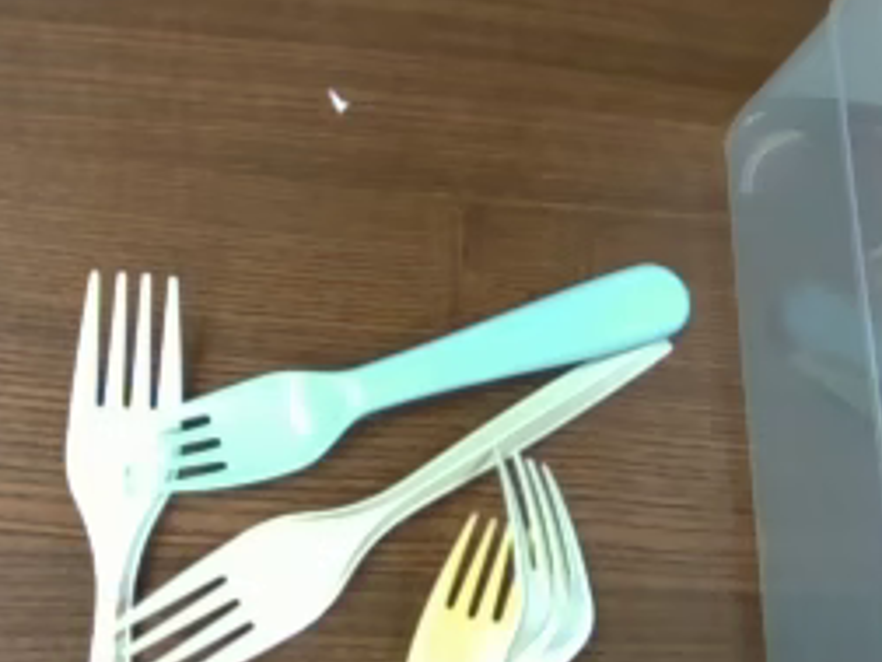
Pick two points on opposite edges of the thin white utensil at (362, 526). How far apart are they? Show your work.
Real size ≈ 15.4 cm
Edges: (167, 644), (668, 343)
Size in the image = √((668 - 167)² + (644 - 343)²) = 584 px
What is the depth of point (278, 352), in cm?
29.3
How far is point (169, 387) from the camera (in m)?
0.280
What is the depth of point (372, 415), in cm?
29.2
